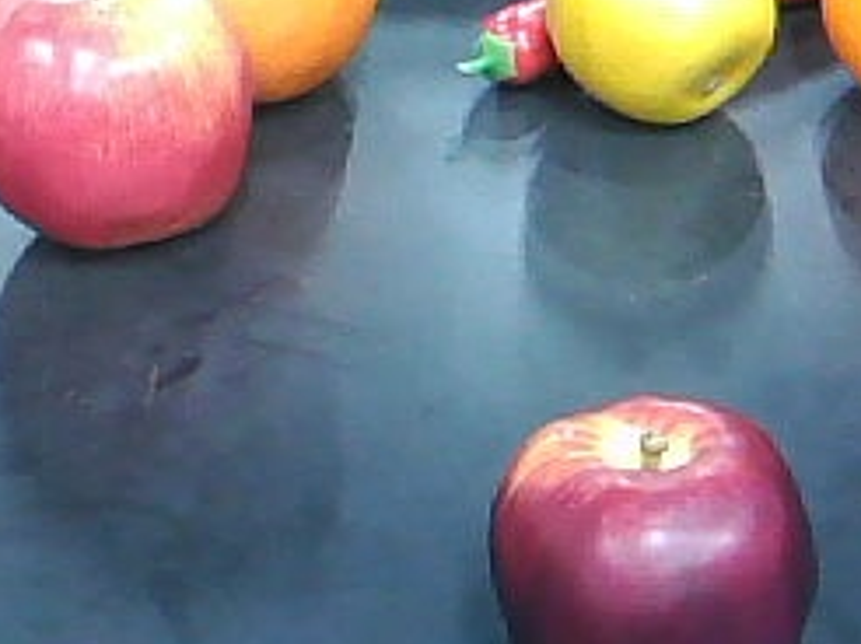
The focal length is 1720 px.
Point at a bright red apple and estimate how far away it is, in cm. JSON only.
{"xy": [649, 519], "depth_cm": 36.9}
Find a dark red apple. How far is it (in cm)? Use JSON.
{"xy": [106, 89], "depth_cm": 53.5}
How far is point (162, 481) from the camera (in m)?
0.494
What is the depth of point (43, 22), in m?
0.542
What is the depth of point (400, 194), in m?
0.627
